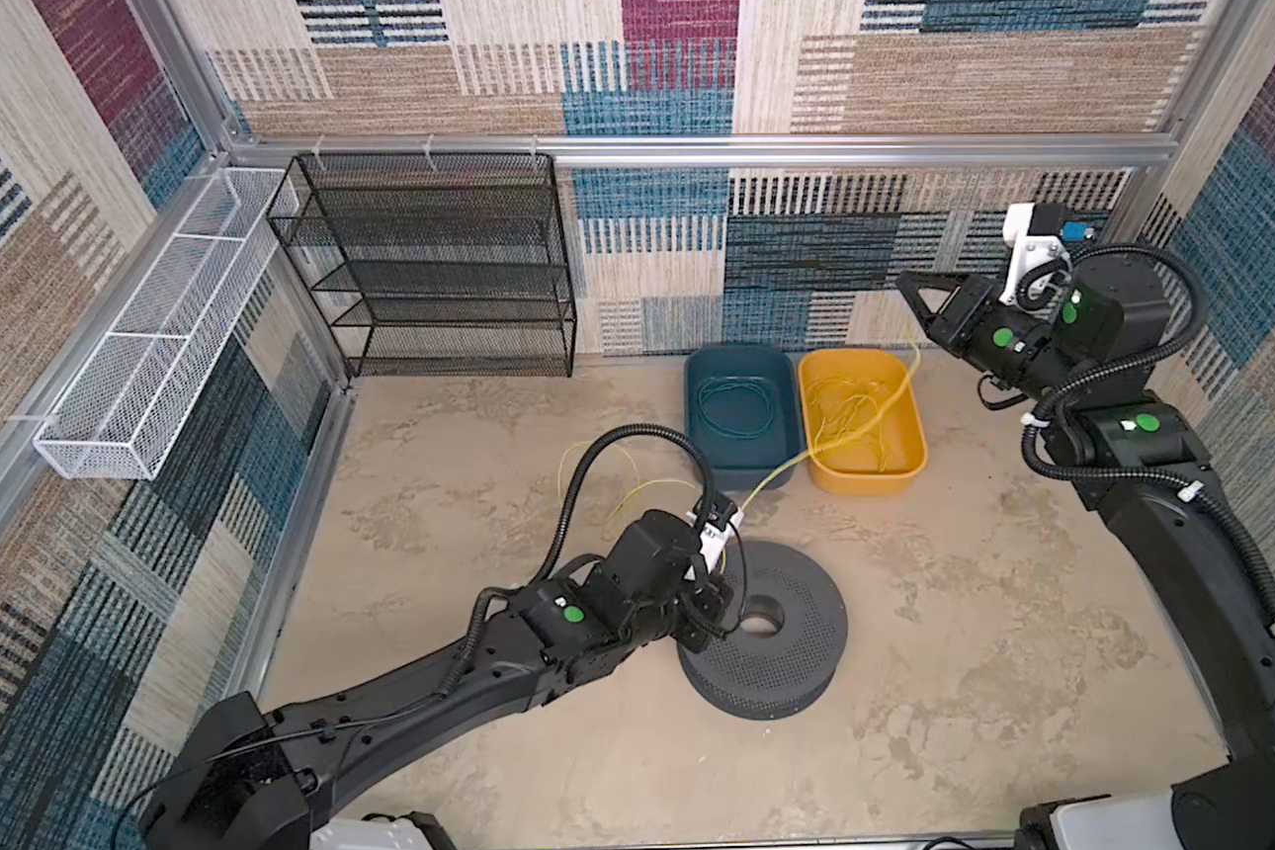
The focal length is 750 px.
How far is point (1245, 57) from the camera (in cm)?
87.7
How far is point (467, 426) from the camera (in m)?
1.160
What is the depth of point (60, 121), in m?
0.709
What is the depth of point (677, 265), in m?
1.147
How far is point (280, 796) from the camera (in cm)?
40.7
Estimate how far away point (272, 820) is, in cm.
39.6
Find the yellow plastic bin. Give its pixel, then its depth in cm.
(862, 412), 113.1 cm
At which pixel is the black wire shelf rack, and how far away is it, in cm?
(412, 263), 112.2 cm
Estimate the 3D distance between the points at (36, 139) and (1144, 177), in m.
1.258
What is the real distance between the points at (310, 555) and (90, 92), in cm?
58.4
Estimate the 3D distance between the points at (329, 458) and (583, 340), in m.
0.432
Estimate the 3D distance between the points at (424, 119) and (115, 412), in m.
0.497
